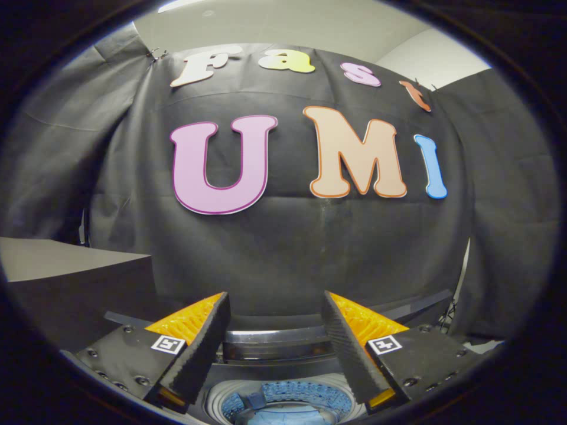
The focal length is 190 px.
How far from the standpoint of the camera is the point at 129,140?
1.354ft

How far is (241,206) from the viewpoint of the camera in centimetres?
45.6

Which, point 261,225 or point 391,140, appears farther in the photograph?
point 391,140

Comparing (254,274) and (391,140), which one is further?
(391,140)

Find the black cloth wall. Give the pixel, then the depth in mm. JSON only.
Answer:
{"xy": [284, 248], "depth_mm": 460}

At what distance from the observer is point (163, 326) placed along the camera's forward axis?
0.072 meters

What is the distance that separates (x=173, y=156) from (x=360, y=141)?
1.754 feet

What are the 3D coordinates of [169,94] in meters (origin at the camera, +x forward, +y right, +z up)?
(0.459, -0.389, 0.477)

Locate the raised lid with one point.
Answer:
[408, 307]

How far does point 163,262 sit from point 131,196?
23.3cm

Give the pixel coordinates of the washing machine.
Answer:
(279,345)

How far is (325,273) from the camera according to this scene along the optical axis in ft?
1.529

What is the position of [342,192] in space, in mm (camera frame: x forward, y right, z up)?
(484, 154, 62)

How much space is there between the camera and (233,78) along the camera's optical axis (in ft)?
1.610

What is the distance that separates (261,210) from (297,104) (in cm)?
39.0

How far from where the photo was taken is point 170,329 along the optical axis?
7.1 cm

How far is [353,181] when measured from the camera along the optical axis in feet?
1.613

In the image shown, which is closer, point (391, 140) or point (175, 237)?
point (175, 237)

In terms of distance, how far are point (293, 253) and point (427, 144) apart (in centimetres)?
72.3

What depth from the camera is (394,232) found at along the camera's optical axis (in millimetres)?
500
